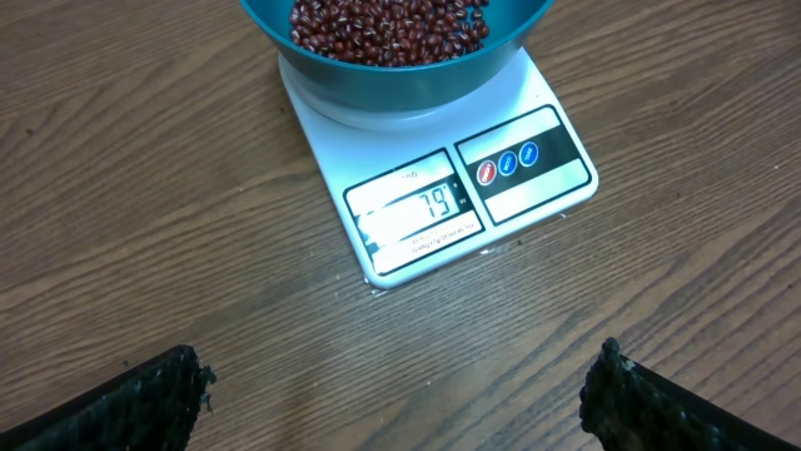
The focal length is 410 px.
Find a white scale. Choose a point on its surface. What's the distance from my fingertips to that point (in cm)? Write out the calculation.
Where the fingertips would meet: pixel (398, 370), depth ≈ 9.5 cm
White scale: pixel (448, 174), depth ≈ 24.2 cm
Ahead = object depth - fingertip depth = 24.2 - 9.5 = 14.7 cm
Right of the fingertips ≈ 2.8 cm
Down from the fingertips ≈ -6.4 cm
Distance = √(ahead² + right² + down²) = √(14.7² + 2.8² + (-6.4)²) = 16.3 cm
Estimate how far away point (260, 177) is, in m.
0.265
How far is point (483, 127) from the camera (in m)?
0.248
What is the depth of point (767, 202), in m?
0.253
